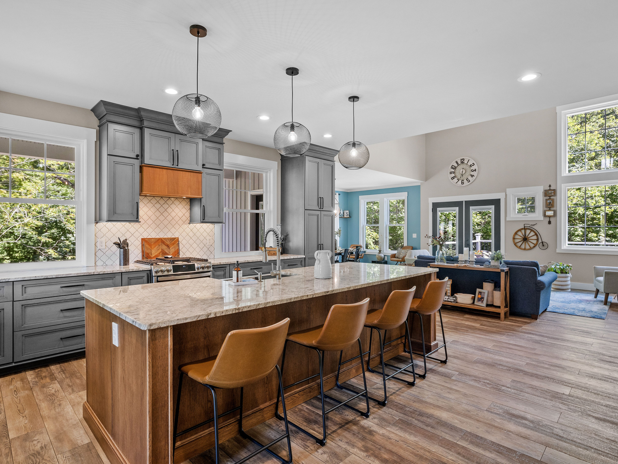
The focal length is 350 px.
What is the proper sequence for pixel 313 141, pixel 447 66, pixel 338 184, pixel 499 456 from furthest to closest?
pixel 338 184 > pixel 313 141 > pixel 447 66 > pixel 499 456

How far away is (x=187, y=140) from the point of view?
4.52m

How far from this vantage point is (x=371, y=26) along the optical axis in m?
2.46

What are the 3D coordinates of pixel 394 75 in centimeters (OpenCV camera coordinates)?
(79, -142, 323)

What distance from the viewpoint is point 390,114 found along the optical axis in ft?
14.0

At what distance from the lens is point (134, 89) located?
3501 mm

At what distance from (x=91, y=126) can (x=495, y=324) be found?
5747 millimetres

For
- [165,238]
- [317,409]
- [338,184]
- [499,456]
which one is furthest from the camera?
[338,184]

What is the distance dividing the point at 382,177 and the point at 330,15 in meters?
7.06

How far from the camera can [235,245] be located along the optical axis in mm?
5602

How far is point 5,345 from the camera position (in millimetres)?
3136

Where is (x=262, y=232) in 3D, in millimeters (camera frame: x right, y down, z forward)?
(-765, 11, 5835)

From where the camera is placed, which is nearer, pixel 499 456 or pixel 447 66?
pixel 499 456

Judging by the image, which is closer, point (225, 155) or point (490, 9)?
point (490, 9)

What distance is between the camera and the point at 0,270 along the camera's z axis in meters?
3.62

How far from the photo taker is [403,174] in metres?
9.09

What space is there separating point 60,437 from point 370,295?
2.48 meters

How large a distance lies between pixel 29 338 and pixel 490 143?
31.6ft

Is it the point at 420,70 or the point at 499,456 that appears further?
the point at 420,70

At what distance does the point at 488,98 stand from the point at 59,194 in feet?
15.8

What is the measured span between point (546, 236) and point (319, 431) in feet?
26.0

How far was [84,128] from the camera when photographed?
4057mm

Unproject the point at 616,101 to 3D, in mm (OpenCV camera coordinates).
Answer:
(6452, -2739, 7403)
